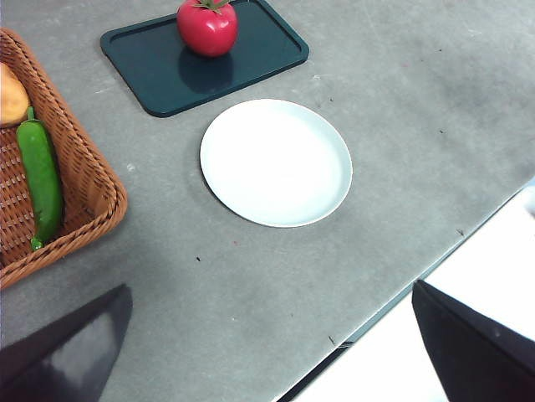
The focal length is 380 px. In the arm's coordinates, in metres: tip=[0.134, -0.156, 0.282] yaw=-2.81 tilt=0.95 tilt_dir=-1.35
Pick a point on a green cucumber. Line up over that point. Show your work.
Green cucumber: pixel (40, 180)
Where the gripper would land: (230, 395)
Offset right in the image ~ -0.198 m
Offset up in the image ~ 0.180 m
Image right, in the arm's axes = (cos(yaw), sin(yaw)) = (cos(-2.81), sin(-2.81)) = (-0.946, -0.326)
Image up, in the arm's axes = (-sin(yaw), cos(yaw)) = (0.326, -0.946)
Move = offset right * image right + offset up * image up = -0.198 * (-0.946, -0.326) + 0.180 * (0.326, -0.946) = (0.246, -0.106) m
Target = tip + move = (0.134, -0.156) + (0.246, -0.106) = (0.380, -0.262) m
Length of the move = sqrt(0.246**2 + (-0.106)**2) = 0.268 m
Lined up to begin with (within 0.02 m)? 0.268 >= 0.02, so no
